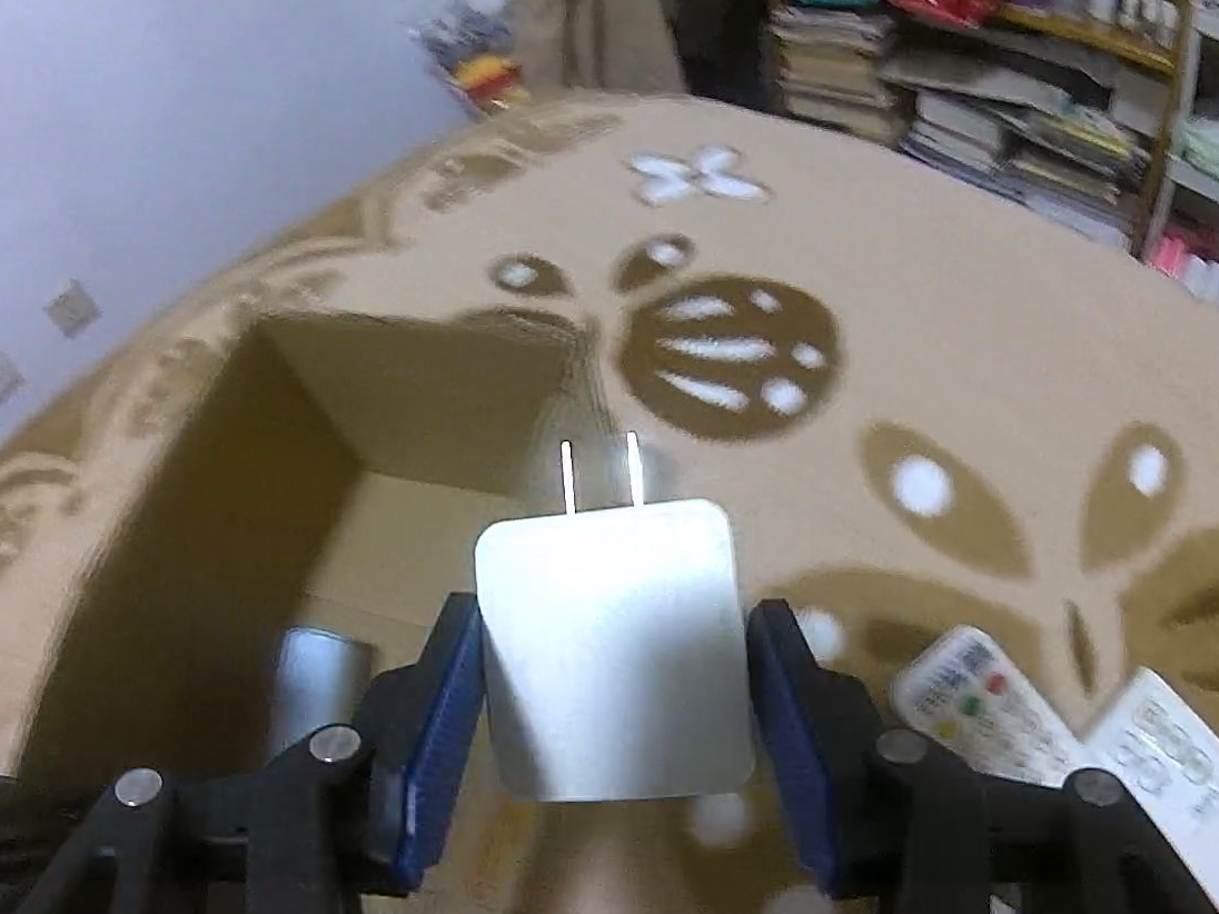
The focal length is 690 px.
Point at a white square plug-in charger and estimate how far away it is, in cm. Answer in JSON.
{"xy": [616, 675], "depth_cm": 10.5}
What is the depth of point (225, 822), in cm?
6.3
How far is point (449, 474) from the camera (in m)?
0.303
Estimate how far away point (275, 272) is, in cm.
50.6
